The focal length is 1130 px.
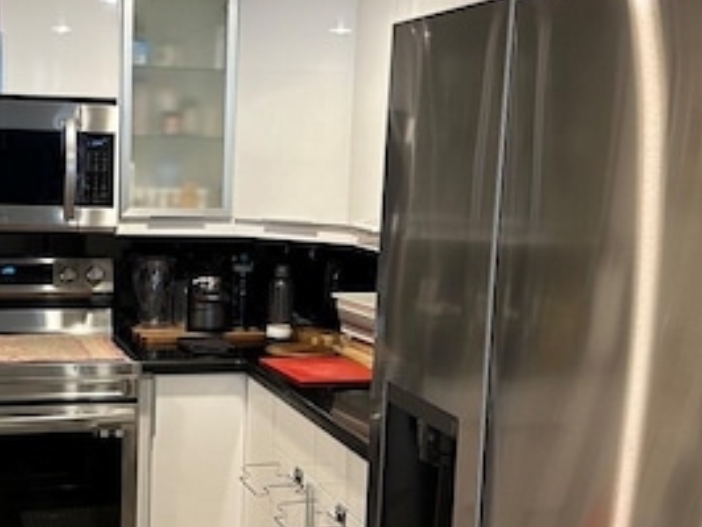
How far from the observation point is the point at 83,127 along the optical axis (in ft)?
11.4

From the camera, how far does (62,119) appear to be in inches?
135

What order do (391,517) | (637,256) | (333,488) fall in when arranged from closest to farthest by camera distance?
(637,256)
(391,517)
(333,488)

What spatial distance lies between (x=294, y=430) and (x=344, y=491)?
449 mm

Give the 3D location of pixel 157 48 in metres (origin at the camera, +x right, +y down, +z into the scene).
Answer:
(-0.63, -0.70, 3.66)

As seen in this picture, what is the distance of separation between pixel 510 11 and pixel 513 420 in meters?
0.52

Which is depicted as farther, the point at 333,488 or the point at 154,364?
the point at 154,364

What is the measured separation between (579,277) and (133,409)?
2289 millimetres

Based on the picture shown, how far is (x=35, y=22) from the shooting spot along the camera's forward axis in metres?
3.45

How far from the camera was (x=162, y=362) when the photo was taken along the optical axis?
135 inches

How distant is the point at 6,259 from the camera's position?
3.70m

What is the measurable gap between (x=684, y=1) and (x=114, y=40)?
2.65 meters

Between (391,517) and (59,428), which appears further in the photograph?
(59,428)

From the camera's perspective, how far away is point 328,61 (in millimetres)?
3584

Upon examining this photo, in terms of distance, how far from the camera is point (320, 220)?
3.61m

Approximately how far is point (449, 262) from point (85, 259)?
7.90 feet

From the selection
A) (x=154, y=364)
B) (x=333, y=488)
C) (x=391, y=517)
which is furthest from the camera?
(x=154, y=364)

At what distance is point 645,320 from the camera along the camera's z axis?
47.9 inches

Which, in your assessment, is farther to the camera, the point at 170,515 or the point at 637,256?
the point at 170,515

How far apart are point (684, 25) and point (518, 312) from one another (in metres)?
0.41

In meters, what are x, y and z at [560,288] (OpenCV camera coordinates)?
(0.24, 0.03, 1.36)

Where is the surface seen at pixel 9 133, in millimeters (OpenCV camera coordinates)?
(-1049, -404, 3384)

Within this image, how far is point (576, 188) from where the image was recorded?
1.34m
